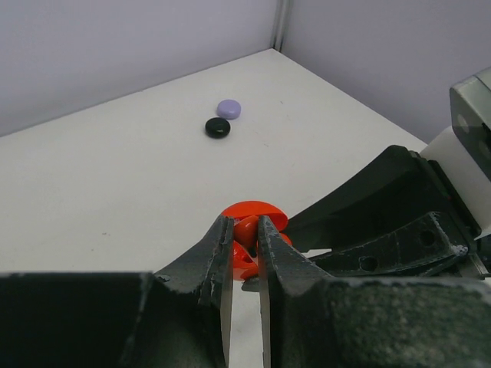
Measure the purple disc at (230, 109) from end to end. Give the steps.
Physical span ≈ 4.7 cm
Edge pixels: (217, 109), (240, 109)
Span in pixels = 240 − 217 = 23 px
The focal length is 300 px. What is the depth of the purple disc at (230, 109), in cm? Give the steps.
Distance from the camera = focal length × physical span ÷ span in pixels = 300 × 4.7 ÷ 23 = 61.3 cm
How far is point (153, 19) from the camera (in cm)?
59.5
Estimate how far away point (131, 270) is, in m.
0.397
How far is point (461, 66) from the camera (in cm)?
56.8
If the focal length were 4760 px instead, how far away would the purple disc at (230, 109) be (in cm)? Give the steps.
Distance from the camera = focal length × physical span ÷ span in pixels = 4760 × 4.7 ÷ 23 = 972.7 cm
